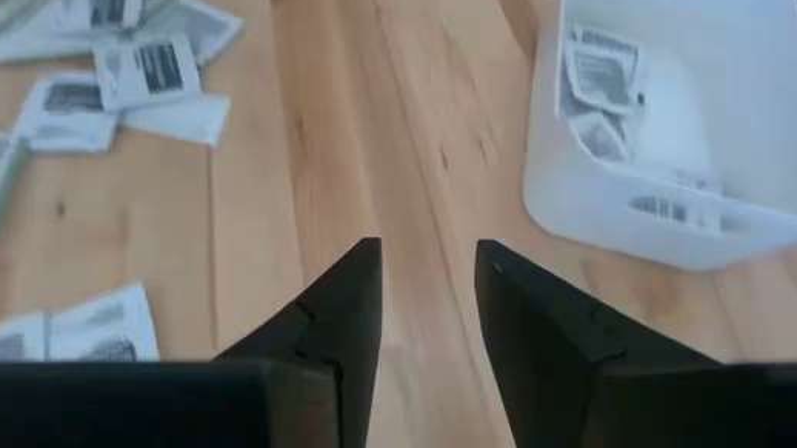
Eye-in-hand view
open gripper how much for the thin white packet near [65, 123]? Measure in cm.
4.5

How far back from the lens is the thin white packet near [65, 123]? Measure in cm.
28.3

